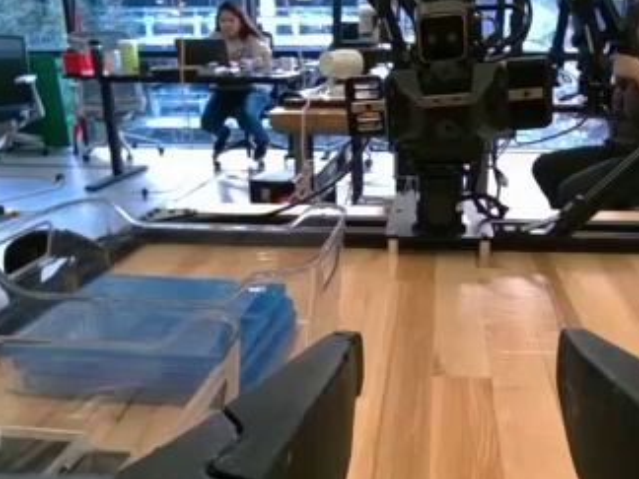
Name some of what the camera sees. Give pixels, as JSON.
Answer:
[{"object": "clear tub", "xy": [162, 229]}]

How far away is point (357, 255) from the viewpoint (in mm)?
771

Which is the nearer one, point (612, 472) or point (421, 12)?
point (612, 472)

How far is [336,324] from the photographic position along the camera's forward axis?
587 millimetres

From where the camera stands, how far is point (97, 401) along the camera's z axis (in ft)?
1.560

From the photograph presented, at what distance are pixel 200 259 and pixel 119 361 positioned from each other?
1.020 feet

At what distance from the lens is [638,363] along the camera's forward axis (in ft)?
0.272

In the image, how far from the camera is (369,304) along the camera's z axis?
62.4 centimetres

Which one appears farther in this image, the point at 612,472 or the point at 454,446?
the point at 454,446

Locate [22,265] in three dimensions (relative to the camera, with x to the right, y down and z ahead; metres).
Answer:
(-0.281, 0.025, 0.650)

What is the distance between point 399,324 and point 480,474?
218mm

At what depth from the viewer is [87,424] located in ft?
1.470

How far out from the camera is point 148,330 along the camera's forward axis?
1.563 ft

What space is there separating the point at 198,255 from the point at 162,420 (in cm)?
35.6

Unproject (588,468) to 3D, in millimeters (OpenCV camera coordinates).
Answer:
(38, 33, 86)

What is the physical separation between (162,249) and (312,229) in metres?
0.182

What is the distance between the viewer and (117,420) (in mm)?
451

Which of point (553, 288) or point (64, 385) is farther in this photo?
point (553, 288)
